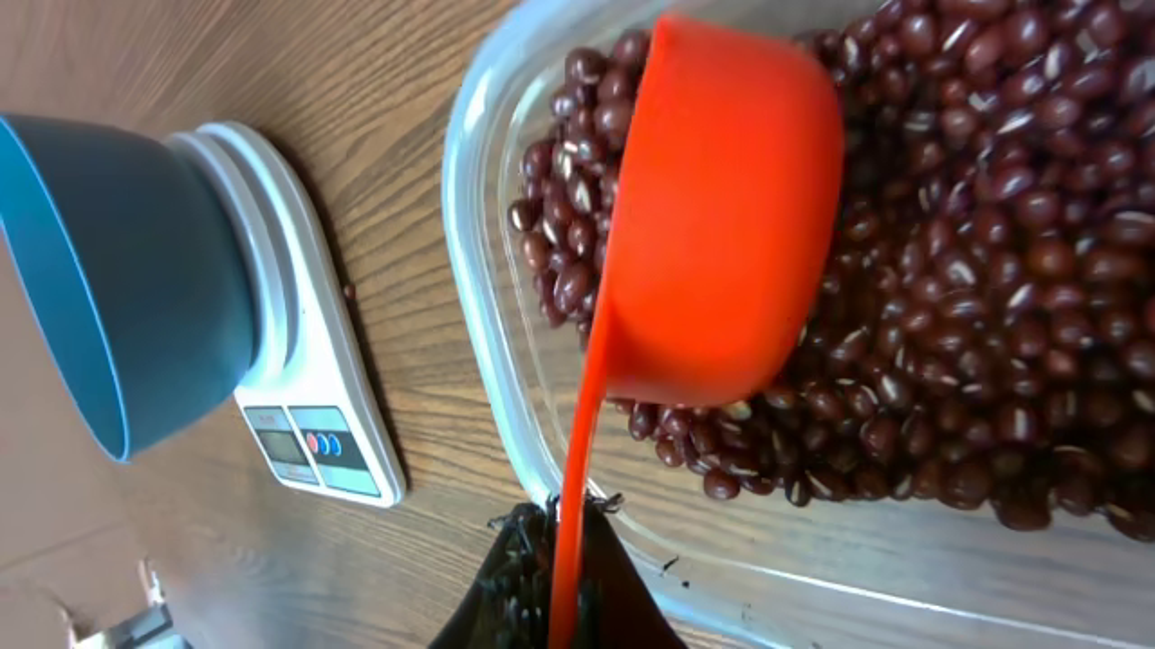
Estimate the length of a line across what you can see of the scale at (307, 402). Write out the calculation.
Physical span: about 21.4 cm
Opposite edges: (214, 123), (339, 497)
Span in the image = sqrt((339 - 214)^2 + (497 - 123)^2) = 394 px
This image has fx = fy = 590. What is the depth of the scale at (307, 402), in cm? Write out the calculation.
Distance = focal length * physical span / span in the image = 590 * 21.4 / 394 = 32.0 cm
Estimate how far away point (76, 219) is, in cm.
21.6
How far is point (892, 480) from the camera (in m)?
0.11
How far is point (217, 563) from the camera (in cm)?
64.4
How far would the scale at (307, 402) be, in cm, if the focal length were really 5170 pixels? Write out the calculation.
Distance = focal length * physical span / span in the image = 5170 * 21.4 / 394 = 280.8 cm
